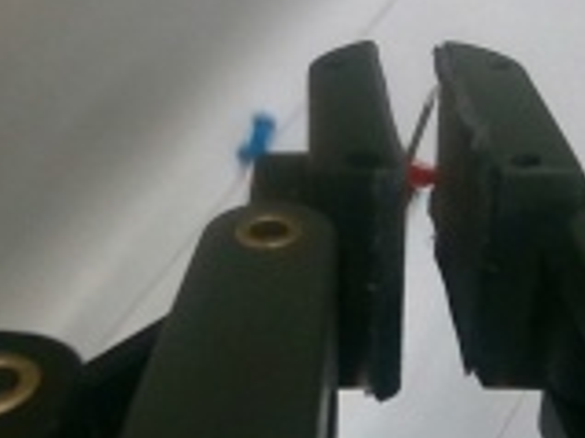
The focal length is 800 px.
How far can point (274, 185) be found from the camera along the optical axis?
0.309ft

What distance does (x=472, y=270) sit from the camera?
9.1 cm

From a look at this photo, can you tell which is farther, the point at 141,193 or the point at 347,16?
the point at 347,16

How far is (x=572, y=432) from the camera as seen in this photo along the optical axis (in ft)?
0.268

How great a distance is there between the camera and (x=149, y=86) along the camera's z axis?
0.739 feet

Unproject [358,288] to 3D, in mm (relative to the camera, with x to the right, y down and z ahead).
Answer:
(8, 8, 89)

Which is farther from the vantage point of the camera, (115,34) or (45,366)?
(115,34)

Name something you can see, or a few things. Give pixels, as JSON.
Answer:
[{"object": "red pin", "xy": [421, 174]}]

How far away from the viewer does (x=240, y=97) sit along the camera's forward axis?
226 mm

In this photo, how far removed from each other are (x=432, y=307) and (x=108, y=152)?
0.312 feet

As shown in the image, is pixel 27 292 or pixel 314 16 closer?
pixel 27 292

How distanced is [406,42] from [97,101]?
3.59 inches

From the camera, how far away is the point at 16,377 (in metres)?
0.069

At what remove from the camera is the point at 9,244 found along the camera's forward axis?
206 millimetres

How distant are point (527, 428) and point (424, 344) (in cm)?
3.3

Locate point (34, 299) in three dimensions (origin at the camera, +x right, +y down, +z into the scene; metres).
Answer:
(-0.062, 0.020, 0.201)

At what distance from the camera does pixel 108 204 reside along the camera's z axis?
21.2 centimetres

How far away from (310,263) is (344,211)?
1.3 cm
